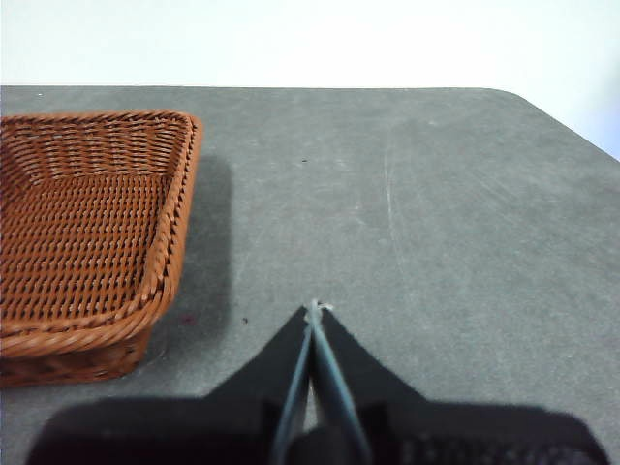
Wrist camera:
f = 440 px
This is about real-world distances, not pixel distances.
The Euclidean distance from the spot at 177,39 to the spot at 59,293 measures 488 millimetres.
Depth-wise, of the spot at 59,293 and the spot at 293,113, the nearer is the spot at 59,293.
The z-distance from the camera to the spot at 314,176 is 460 millimetres.
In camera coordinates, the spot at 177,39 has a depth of 649 millimetres.
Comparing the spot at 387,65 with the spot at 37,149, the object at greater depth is the spot at 387,65.
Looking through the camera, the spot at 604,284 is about 335 millimetres away.
